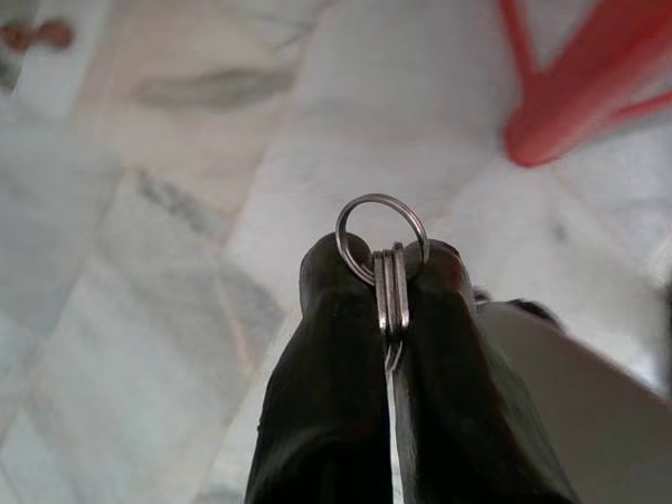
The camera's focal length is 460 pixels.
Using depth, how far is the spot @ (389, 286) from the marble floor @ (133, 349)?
68.9 cm
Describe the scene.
Two dark gripper fingers hold a small metal ring with flat metal pieces on it, above a floor of pale marble tiles. A red object with thin bars is at the upper right, and a pale surface is at the lower right. A small reddish-brown item is at the top left corner.
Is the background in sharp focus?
No, the background looks soft and blurry.
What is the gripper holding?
It is holding a metal ring with a few flat metal pieces hanging from it.
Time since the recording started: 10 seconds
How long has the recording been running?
It has been running for 10 seconds.
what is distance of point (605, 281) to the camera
56.3 cm
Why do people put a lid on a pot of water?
A lid traps heat and steam, so the water boils faster.
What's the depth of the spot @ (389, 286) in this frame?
7.9 cm
